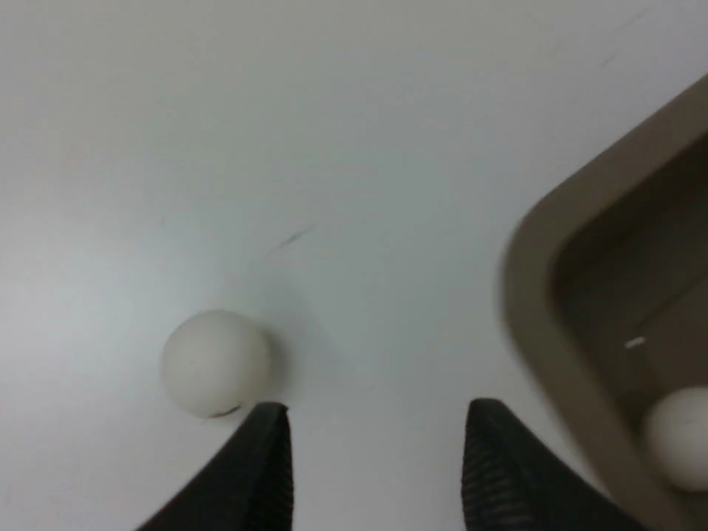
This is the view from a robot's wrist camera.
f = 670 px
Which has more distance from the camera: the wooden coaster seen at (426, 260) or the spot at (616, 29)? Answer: I don't see the wooden coaster anywhere in the frame.
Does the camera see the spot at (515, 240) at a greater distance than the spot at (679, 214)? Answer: No.
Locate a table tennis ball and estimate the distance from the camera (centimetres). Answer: (216, 363), 24.9 cm
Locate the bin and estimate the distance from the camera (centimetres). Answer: (523, 309), 19.7 cm
